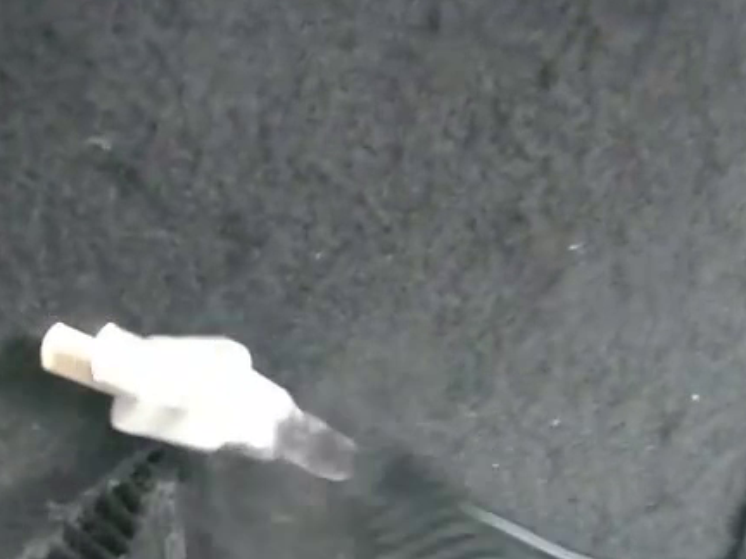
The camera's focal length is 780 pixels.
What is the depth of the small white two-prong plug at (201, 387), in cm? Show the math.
Actual size ≈ 1.6 cm
Opposite edges: (188, 447), (213, 337)
Apparent size = √((213 - 188)² + (447 - 337)²) = 113 px
Distance from the camera = focal length · actual size / apparent size = 780 · 1.6 / 113 = 11.0 cm
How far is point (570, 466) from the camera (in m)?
0.163
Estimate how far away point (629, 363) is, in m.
0.159
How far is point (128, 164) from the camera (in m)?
0.108
